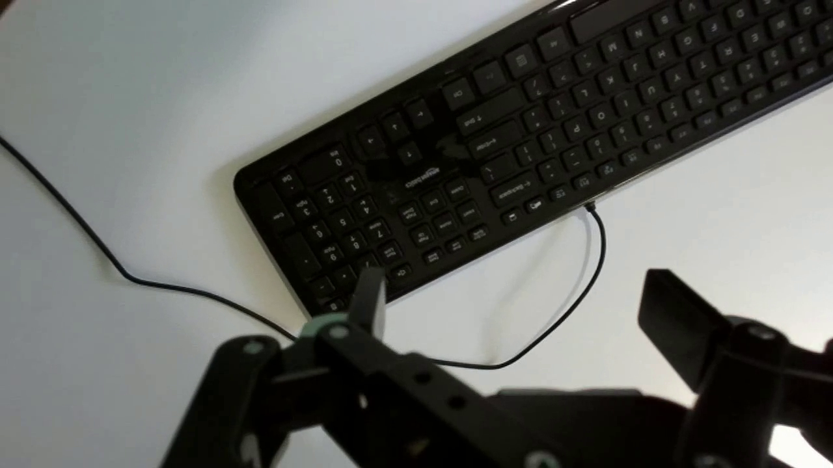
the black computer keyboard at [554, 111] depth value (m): 0.331
